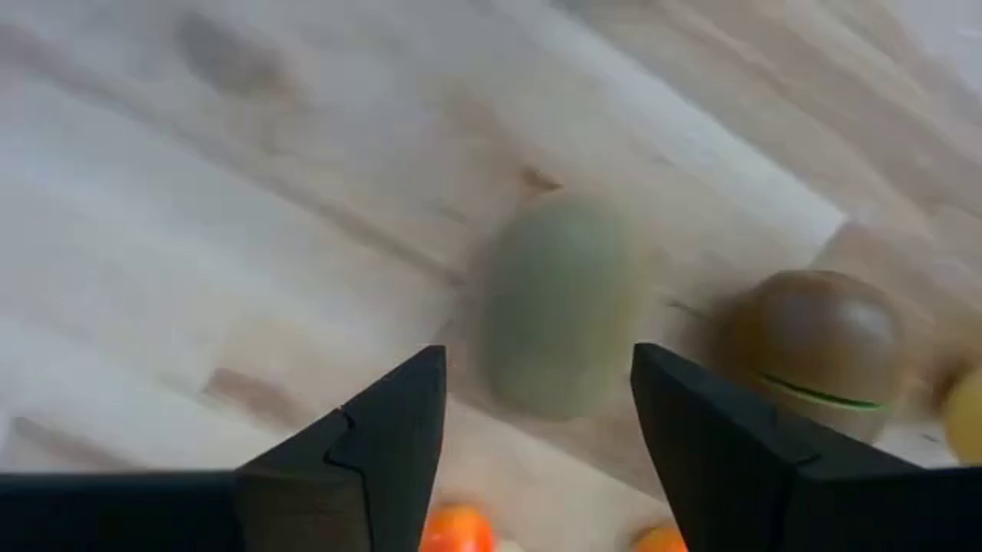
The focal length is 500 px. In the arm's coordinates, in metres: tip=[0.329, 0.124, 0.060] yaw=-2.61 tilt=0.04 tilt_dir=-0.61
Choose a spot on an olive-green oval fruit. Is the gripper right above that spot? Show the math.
Olive-green oval fruit: pixel (559, 302)
Going straight down, the gripper lands at: (534, 266)
Gap right in the picture ≈ 0.009 m
Gap up in the picture ≈ -0.014 m
Picture right, in the arm's axes = (cos(yaw), sin(yaw)) = (cos(-2.61), sin(-2.61)) = (-0.862, -0.507)
Picture up, in the arm's axes = (-sin(yaw), cos(yaw)) = (0.507, -0.862)
Move = gap right × picture right + gap up × picture up = 0.009 × (-0.862, -0.507) + (-0.014) × (0.507, -0.862) = (-0.015, 0.008) m
Goal = tip + move = (0.329, 0.124) + (-0.015, 0.008) = (0.314, 0.132) m
Distance to move = √((-0.015)² + 0.008²) = 0.017 m
Lined up (within 0.02 m)? 0.017 < 0.02, so yes
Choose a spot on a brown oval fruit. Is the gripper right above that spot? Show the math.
Brown oval fruit: pixel (815, 341)
Going straight down, the gripper lands at: (534, 266)
Gap right in the picture ≈ 0.083 m
Gap up in the picture ≈ -0.014 m
Picture right, in the arm's axes = (cos(yaw), sin(yaw)) = (cos(-2.61), sin(-2.61)) = (-0.862, -0.507)
Picture up, in the arm's axes = (-sin(yaw), cos(yaw)) = (0.507, -0.862)
Move = gap right × picture right + gap up × picture up = 0.083 × (-0.862, -0.507) + (-0.014) × (0.507, -0.862) = (-0.079, -0.030) m
Goal = tip + move = (0.329, 0.124) + (-0.079, -0.030) = (0.250, 0.094) m
Distance to move = √((-0.079)² + (-0.030)²) = 0.085 m
Lined up (within 0.02 m)? 0.085 ≥ 0.02, so no
